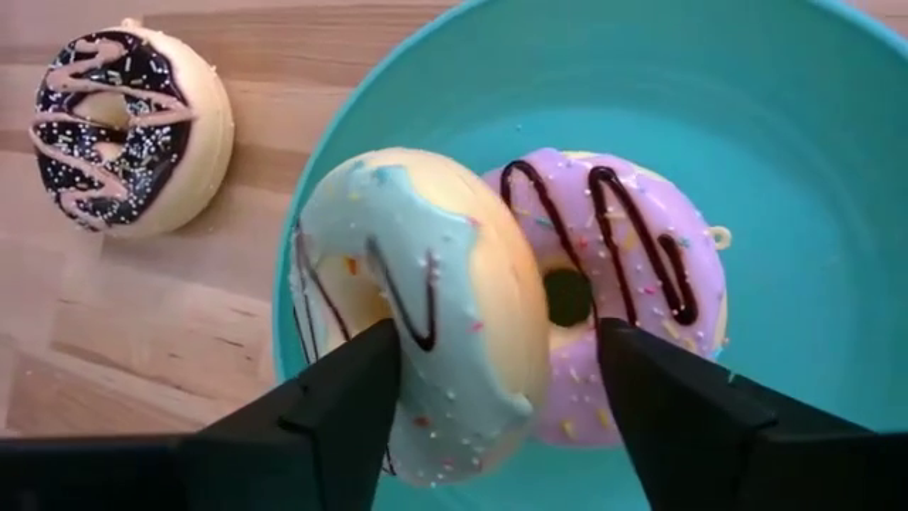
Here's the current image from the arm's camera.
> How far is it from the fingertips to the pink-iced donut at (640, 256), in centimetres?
3.6 cm
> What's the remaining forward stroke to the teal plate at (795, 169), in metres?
0.034 m
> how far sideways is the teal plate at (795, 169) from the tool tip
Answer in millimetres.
83 mm to the right
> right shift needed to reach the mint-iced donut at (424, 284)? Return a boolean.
False
